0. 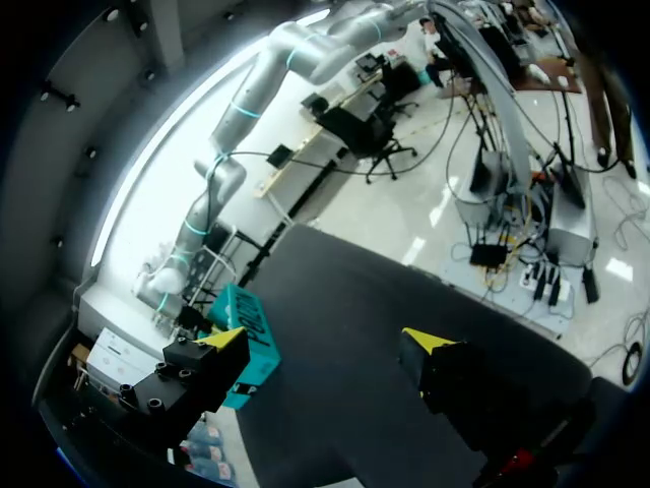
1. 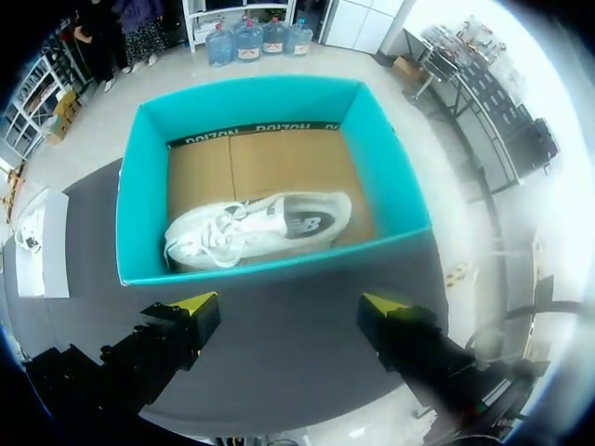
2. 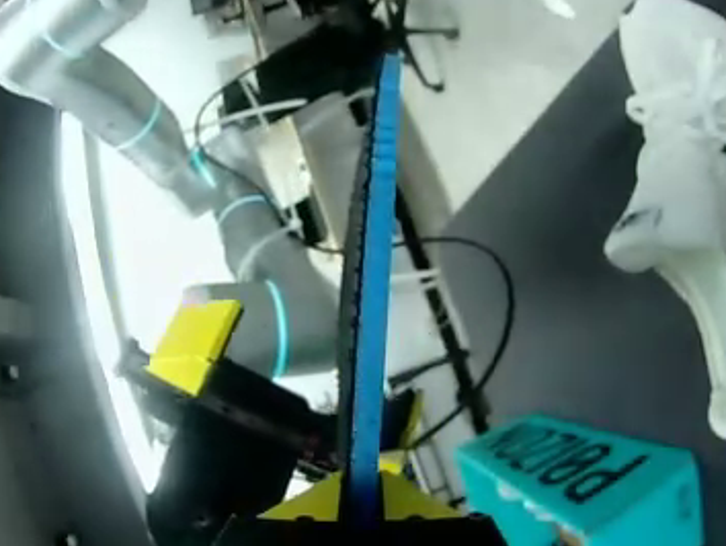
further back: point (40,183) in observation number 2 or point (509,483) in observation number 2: Point (40,183) in observation number 2
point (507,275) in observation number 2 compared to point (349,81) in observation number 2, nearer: Point (507,275) in observation number 2
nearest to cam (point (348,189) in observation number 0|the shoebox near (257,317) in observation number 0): The shoebox near (257,317) in observation number 0
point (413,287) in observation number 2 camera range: 127.3 in
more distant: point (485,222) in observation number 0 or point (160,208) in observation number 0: Point (160,208) in observation number 0
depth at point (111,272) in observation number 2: 120.8 in
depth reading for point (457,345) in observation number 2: 124.7 in
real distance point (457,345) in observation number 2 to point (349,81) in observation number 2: 81.6 in
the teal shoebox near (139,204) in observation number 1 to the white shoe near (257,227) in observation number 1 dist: 7.1 in
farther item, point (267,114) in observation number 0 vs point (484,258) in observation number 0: Point (267,114) in observation number 0
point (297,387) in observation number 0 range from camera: 17.8 in
